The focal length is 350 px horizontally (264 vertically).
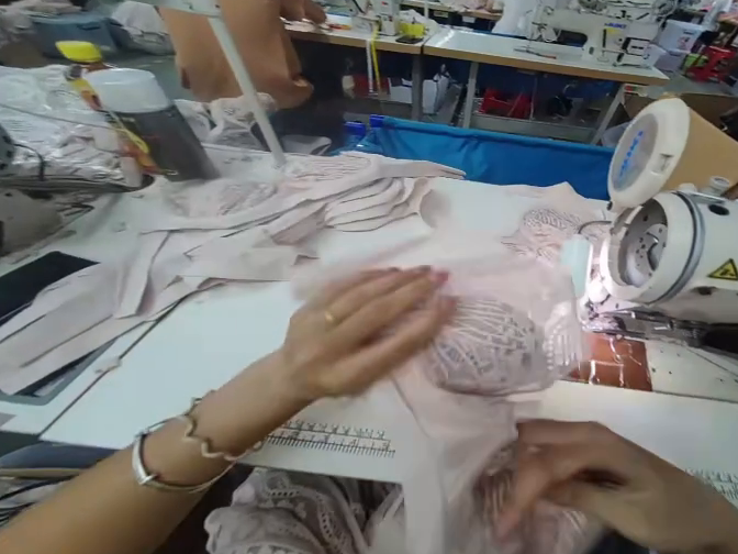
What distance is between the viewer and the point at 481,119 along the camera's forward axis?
1.89m

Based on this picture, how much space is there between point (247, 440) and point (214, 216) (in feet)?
1.05

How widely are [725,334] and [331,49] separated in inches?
75.04

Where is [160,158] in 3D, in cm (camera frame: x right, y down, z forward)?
(-26.7, -21.7, 54.8)

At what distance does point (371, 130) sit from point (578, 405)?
0.79 meters

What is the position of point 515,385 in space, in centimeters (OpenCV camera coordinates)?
(9.0, 9.0, 21.2)

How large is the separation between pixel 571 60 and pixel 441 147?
1.09 meters

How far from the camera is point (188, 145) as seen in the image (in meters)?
0.54

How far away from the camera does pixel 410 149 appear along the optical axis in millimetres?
797

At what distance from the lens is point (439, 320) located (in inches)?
7.89

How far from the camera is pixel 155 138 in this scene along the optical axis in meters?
0.52

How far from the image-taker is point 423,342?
0.20 meters

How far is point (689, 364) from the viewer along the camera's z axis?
32.9cm

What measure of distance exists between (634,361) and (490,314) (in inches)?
10.67

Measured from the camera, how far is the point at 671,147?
0.565 ft

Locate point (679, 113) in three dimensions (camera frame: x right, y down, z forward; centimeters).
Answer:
(20.2, -14.4, 16.6)

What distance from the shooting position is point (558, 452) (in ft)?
0.62

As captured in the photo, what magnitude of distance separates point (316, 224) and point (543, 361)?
391 mm
